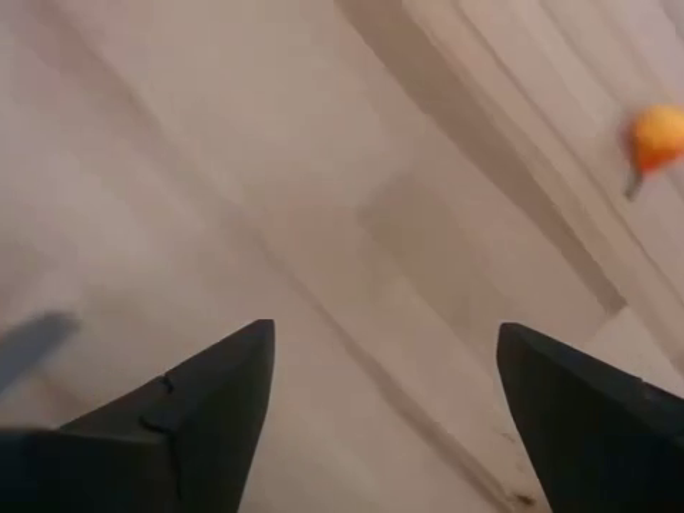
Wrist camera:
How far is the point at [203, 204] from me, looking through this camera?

approximately 24.9 cm

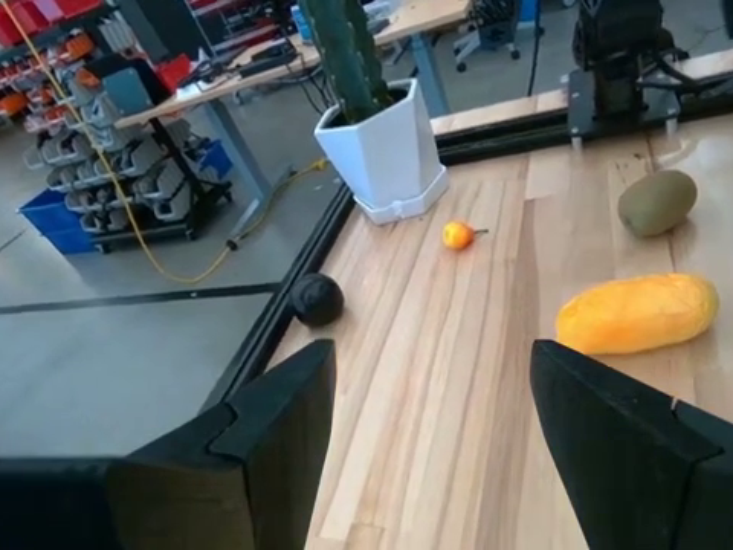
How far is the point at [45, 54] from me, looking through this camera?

approximately 247.3 cm

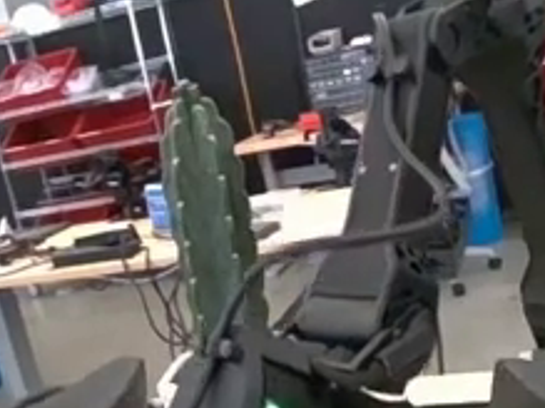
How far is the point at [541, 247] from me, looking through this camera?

approximately 63.8 cm

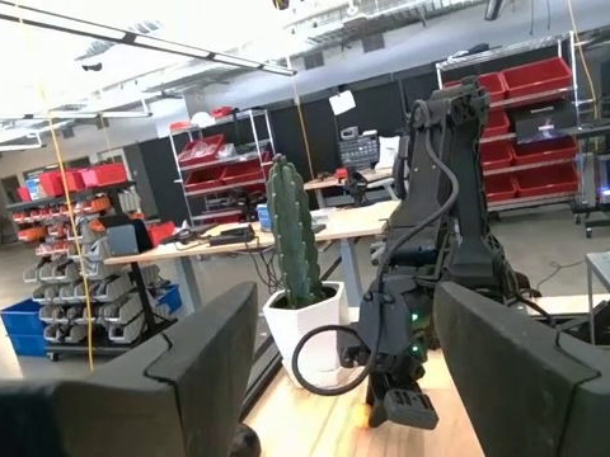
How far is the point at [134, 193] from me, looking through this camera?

approximately 299.0 cm

